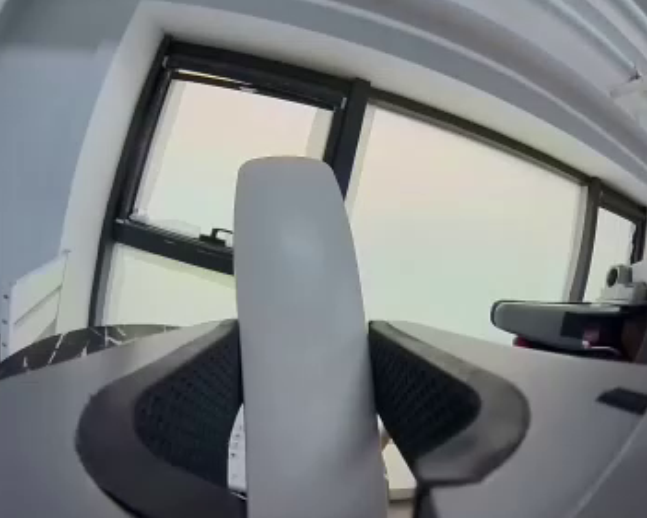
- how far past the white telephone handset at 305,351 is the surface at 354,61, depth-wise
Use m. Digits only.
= 0.789
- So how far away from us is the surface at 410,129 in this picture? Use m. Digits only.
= 1.191
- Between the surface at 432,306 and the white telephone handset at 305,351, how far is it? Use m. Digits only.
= 1.367
